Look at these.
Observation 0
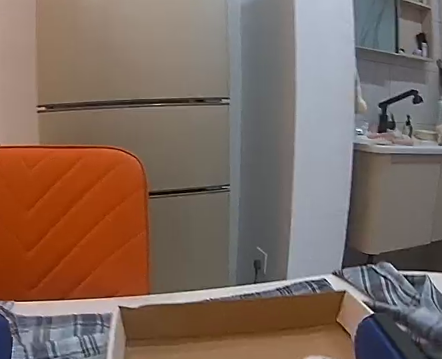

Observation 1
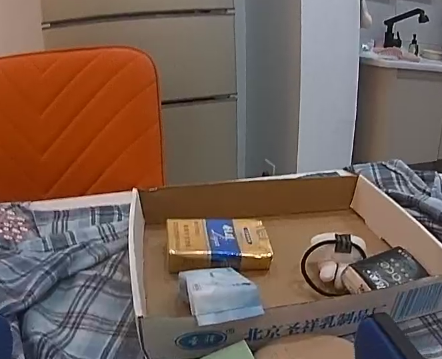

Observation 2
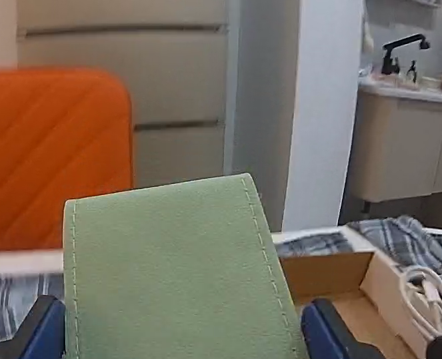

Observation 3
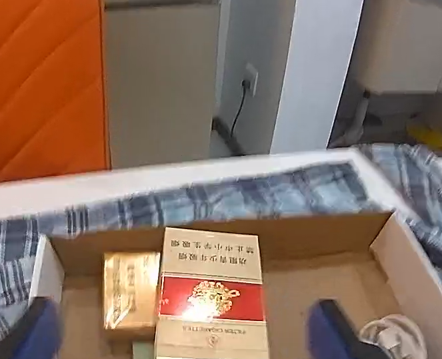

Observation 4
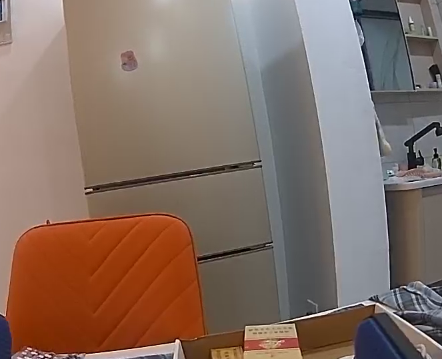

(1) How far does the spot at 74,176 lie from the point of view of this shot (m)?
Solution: roughly 1.57 meters
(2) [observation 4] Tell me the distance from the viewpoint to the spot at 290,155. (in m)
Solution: roughly 1.62 meters
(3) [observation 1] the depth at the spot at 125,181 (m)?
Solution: roughly 0.53 meters
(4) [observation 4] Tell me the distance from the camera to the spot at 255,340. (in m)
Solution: roughly 0.39 meters
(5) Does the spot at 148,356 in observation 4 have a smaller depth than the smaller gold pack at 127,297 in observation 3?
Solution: no
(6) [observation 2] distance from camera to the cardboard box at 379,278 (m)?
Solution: roughly 0.33 meters
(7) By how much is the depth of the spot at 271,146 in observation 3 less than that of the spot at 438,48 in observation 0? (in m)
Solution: 0.62 meters
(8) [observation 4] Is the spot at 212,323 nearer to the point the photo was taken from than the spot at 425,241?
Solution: yes
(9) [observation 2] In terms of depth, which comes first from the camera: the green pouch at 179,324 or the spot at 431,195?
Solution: the green pouch at 179,324
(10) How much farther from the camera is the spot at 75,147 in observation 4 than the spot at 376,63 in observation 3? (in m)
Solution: 0.27 meters
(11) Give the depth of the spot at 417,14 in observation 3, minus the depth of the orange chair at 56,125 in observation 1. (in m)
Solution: 0.64 meters
